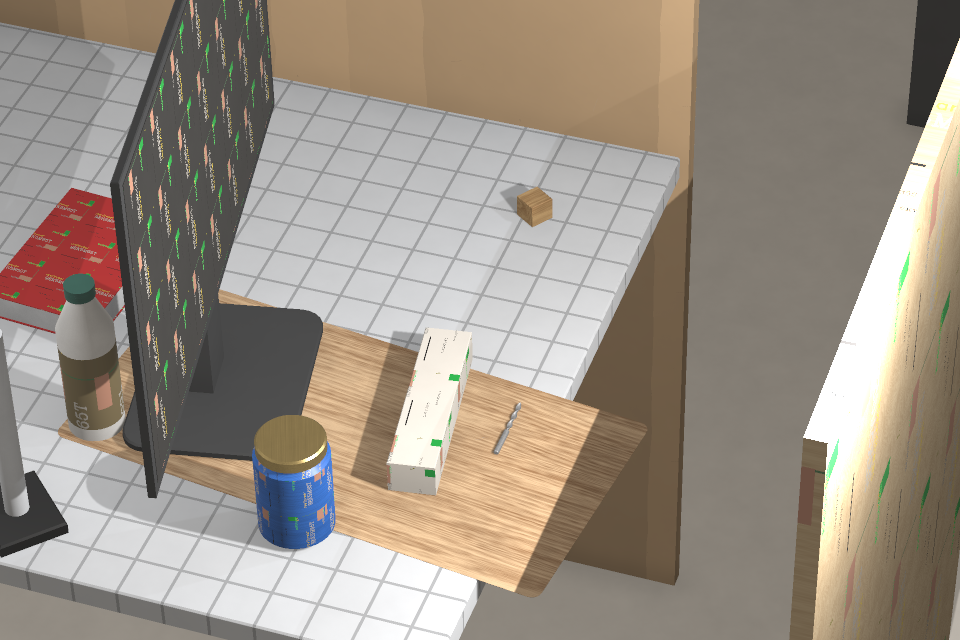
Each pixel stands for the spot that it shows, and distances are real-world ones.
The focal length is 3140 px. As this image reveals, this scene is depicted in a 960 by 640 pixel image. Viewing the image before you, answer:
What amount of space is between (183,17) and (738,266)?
5.335 feet

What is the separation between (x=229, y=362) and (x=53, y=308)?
0.635 ft

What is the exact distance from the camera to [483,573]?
293.7 centimetres

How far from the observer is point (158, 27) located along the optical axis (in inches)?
139.22

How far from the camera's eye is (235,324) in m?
3.193

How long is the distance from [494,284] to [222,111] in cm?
39.4

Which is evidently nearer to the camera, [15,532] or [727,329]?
[15,532]

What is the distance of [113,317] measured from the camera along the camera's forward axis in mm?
3216

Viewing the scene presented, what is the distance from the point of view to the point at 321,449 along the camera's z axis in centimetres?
290.2

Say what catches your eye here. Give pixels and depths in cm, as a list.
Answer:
- bottle (89, 363): 301.4 cm
- box (430, 411): 305.0 cm

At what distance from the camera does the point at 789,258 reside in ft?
14.106

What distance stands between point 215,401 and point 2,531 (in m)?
0.263

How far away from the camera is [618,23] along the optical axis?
10.874ft

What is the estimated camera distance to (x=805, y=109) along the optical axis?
4.551 m

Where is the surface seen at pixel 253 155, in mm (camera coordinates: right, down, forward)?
(-229, -167, 3178)

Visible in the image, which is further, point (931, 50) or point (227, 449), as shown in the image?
point (931, 50)

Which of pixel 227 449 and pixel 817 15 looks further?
pixel 817 15

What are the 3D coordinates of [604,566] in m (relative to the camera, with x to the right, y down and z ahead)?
(0.153, 0.303, 3.857)
